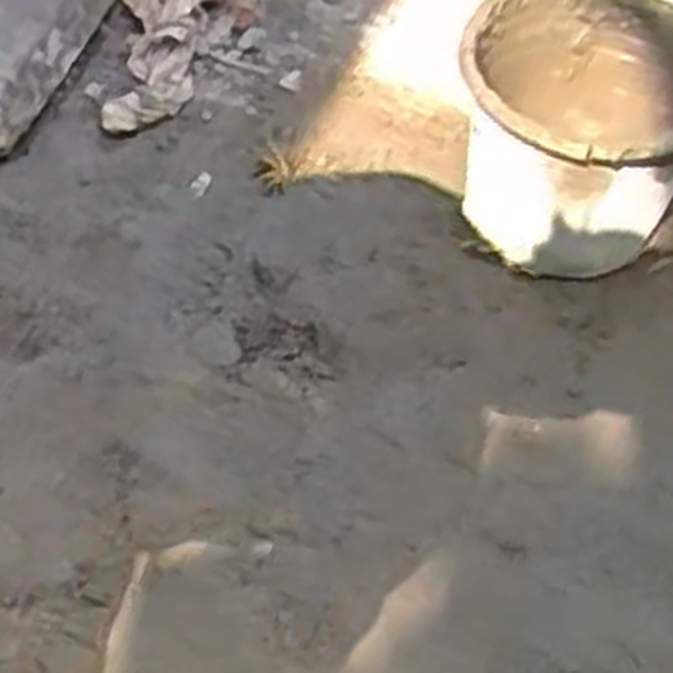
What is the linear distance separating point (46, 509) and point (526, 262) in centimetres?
57.8

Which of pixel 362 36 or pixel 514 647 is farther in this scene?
pixel 362 36

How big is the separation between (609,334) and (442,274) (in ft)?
0.612

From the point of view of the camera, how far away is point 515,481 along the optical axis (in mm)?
1167

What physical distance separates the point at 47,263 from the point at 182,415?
0.260 m

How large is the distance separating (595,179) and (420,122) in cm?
33.3

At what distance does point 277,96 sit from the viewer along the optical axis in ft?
5.082

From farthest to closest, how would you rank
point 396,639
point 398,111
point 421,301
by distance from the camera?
point 398,111 > point 421,301 > point 396,639

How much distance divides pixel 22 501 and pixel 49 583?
90mm

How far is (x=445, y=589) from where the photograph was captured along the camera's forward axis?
1084 mm

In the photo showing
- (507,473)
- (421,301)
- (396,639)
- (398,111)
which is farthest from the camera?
(398,111)

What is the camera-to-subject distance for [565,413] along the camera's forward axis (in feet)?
4.060

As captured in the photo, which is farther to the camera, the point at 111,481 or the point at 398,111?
the point at 398,111

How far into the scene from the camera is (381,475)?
3.813ft

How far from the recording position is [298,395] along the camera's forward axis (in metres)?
1.208

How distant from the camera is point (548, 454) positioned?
119.6 cm

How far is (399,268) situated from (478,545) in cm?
34.3

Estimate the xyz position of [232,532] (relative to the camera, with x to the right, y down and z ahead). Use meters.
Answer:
(-0.095, 0.179, 1.105)

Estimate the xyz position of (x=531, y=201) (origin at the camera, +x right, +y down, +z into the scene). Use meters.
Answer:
(0.198, -0.137, 1.269)

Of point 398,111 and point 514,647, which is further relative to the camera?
point 398,111

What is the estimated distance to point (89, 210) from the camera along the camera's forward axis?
4.514 ft

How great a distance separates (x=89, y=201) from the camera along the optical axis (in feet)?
4.557

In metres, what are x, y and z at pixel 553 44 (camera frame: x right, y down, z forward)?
(0.235, -0.316, 1.362)
